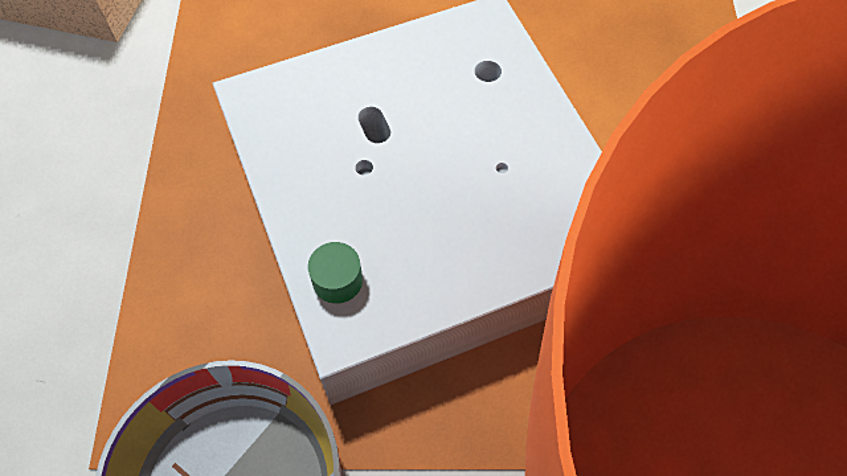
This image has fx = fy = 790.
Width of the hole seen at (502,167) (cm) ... 0.5 centimetres
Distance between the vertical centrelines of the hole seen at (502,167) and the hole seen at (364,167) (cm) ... 5.3 centimetres
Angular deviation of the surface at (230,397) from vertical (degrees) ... 27 degrees
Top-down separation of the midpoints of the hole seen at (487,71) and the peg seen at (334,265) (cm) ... 11.1 centimetres
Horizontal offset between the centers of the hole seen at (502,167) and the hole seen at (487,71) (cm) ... 4.8 centimetres
